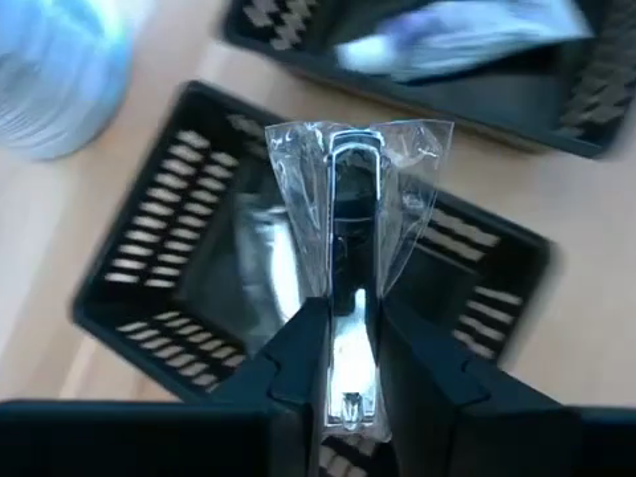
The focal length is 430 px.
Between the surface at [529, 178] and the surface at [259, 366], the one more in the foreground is the surface at [259, 366].
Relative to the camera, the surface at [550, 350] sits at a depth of 18.1 cm.
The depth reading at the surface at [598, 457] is 3.6 cm.
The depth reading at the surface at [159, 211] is 18.7 cm.
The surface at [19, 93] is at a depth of 19.4 cm.
